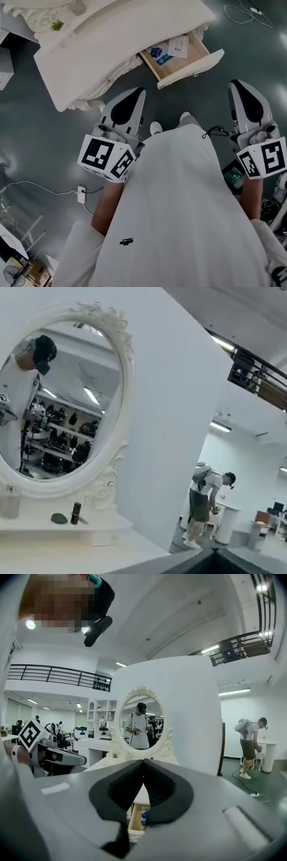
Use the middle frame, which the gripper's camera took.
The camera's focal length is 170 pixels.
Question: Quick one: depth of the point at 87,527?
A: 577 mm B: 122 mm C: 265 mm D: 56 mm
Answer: A

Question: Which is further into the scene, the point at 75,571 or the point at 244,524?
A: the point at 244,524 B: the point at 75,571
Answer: A

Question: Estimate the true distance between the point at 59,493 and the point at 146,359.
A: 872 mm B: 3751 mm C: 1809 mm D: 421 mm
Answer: A

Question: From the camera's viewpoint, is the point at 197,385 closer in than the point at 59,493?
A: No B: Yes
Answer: A

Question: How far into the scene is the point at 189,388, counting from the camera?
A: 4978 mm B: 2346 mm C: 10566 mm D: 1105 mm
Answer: D

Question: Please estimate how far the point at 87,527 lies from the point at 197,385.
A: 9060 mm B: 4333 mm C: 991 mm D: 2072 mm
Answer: C

